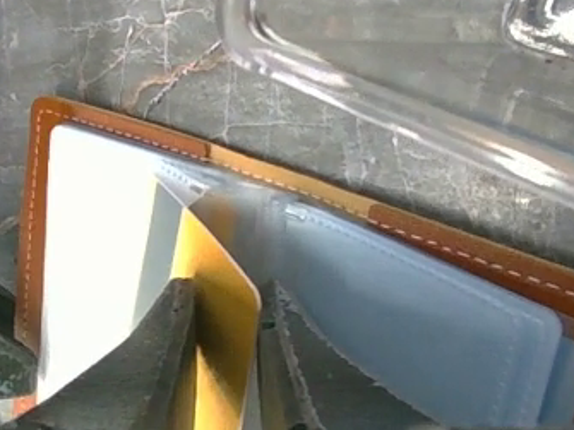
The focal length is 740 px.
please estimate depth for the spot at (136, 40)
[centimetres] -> roughly 17.5cm
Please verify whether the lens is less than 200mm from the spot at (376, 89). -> yes
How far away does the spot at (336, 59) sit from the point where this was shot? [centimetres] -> roughly 14.4cm
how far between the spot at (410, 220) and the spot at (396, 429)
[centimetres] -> roughly 6.4cm
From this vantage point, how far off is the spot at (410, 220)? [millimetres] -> roughly 138mm
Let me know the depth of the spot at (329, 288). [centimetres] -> roughly 14.6cm
